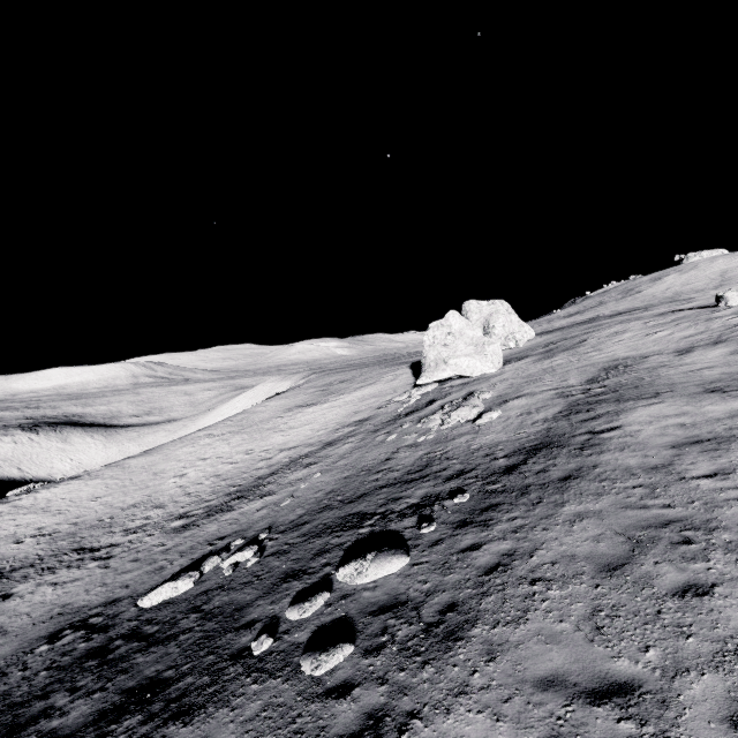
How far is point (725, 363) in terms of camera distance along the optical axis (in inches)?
622

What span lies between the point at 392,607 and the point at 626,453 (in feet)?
26.2

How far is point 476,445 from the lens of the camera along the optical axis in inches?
622

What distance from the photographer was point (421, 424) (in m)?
22.3

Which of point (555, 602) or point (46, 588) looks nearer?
point (555, 602)

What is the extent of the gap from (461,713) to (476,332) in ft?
100

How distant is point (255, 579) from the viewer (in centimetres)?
1195

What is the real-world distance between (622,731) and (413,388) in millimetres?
30857

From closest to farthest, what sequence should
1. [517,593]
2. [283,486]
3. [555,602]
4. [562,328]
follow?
[555,602] < [517,593] < [283,486] < [562,328]

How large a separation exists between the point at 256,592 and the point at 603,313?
59246mm

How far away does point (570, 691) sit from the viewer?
16.2ft

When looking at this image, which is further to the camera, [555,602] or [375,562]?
[375,562]

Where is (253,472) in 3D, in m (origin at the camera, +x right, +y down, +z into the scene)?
(-9.18, 8.17, 29.22)

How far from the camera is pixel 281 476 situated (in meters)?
25.0

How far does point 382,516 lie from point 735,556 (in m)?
8.95

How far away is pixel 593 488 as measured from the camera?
9547 millimetres

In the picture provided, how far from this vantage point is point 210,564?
47.3 ft

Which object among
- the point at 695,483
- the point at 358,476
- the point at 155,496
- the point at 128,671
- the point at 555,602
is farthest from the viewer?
the point at 155,496

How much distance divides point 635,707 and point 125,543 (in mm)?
26965

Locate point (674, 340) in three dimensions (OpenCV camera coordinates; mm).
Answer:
(18223, -1688, 22047)

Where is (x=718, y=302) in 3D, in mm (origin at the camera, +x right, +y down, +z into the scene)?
(27164, -5146, 28641)

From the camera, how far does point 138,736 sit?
277 inches

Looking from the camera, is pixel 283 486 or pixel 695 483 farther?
pixel 283 486
